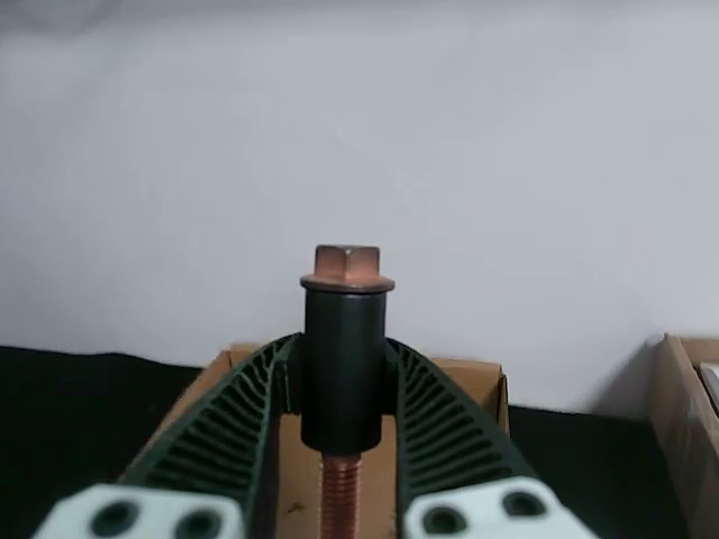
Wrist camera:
Depth of the sleeve seen at (343, 325) from the viewer? A rough figure will do. Say it as you would aloud. Answer: eleven centimetres
At what distance from the camera does the surface at (615, 374) appear? A rough figure will do. Say it as you would aloud. Answer: twenty-eight centimetres
Is the surface at (697, 108) further back in the scene than the surface at (187, 34)? Answer yes or no. Answer: no
I'd like to know the distance between the sleeve seen at (343, 325) and the surface at (336, 133). A rough figure will do. Say it as you would aloud. Answer: seventeen centimetres
Give an estimate of the distance between the surface at (187, 34) and the surface at (362, 345). A rough figure will do. Say it as you would aloud. Answer: twenty-one centimetres
depth from camera for the surface at (336, 133)
A rough figure will do. Say it as you would aloud. Answer: twenty-six centimetres
Determine the distance from the surface at (369, 154) to the surface at (615, 374). A rough figure will do. Say it as you would aloud. Answer: eighteen centimetres
Given the surface at (315, 228) and the surface at (362, 345), return the one closer to the camera. Answer: the surface at (362, 345)
